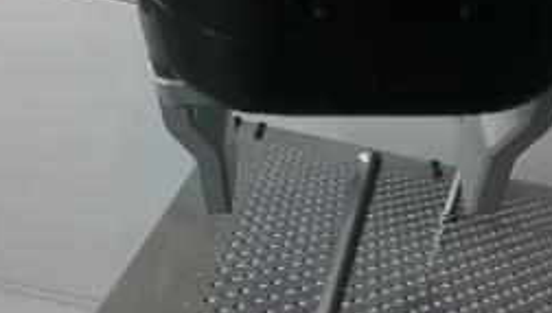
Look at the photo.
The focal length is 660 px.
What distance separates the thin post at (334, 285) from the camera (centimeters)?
32.1 centimeters.
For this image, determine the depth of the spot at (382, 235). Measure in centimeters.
58.4 centimeters.
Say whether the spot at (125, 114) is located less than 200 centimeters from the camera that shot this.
Yep.
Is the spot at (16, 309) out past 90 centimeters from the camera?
Yep.
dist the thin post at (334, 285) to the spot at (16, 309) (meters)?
1.293 meters.
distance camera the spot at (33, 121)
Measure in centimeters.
134.4 centimeters.
